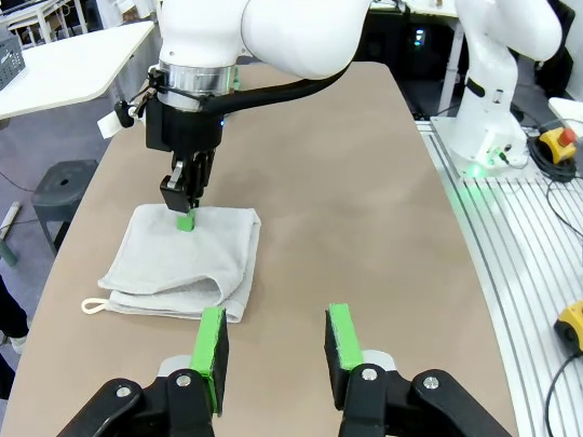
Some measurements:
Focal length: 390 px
What depth would a depth sensor at the camera report for point (289, 409)?
A) 72.2 cm
B) 37.3 cm
Answer: B
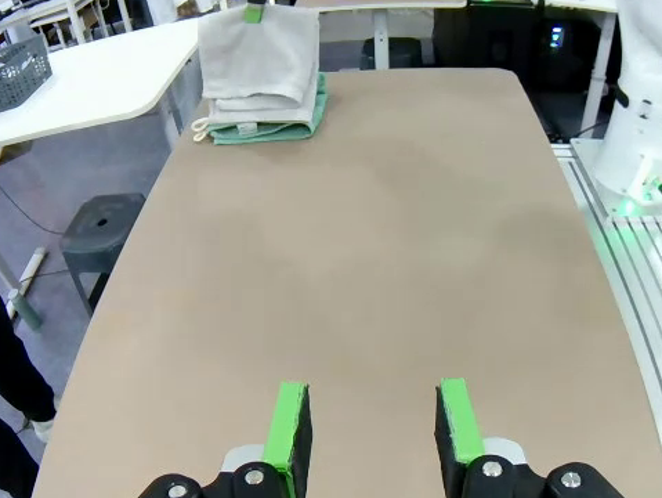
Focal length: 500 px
What depth would a depth sensor at the camera report for point (466, 151)?
A) 70.2 cm
B) 43.2 cm
Answer: A
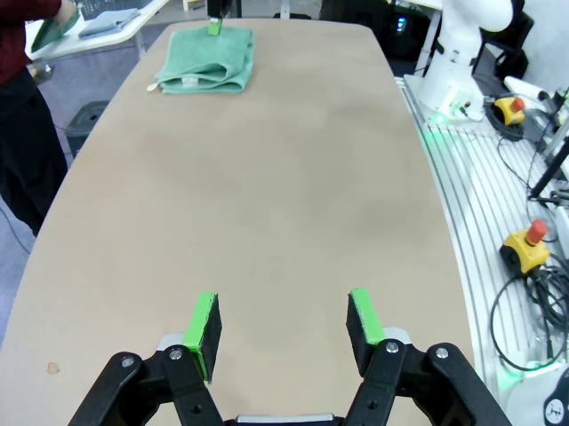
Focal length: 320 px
What depth would a depth sensor at the camera report for the towel located at (206, 60)?
A) 36.3 cm
B) 56.5 cm
Answer: B
